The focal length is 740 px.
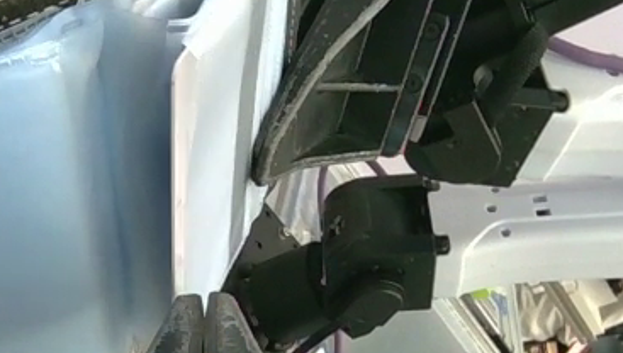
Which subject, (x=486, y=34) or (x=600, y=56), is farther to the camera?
(x=600, y=56)

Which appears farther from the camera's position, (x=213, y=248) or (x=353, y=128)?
(x=353, y=128)

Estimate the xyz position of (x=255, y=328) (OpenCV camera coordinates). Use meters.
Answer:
(-0.040, 0.106, 0.508)

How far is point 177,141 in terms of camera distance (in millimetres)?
124

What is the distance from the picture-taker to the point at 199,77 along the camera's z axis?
126mm

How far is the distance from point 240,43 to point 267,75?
1.37 inches

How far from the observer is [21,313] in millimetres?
133

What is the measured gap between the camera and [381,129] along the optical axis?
25.5 cm

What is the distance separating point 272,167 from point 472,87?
7.11 inches

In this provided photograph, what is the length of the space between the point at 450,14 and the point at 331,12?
0.063 meters

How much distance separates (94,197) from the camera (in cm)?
12.8

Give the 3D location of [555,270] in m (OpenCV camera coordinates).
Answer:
(0.148, 0.059, 0.473)

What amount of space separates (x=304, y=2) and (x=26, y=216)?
119 mm

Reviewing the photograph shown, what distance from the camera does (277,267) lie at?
51.1cm

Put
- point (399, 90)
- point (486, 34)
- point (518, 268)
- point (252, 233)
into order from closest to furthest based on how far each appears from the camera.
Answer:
point (399, 90), point (486, 34), point (518, 268), point (252, 233)

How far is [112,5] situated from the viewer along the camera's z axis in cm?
11.8

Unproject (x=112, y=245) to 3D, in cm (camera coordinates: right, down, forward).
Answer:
(-3.8, 1.3, 13.7)

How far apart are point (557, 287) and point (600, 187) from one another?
1034 mm

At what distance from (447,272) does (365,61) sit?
242mm

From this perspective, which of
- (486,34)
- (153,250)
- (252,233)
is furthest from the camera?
(252,233)

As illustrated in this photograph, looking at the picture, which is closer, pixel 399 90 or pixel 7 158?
pixel 7 158

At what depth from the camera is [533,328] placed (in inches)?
62.16

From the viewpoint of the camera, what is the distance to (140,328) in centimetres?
15.7
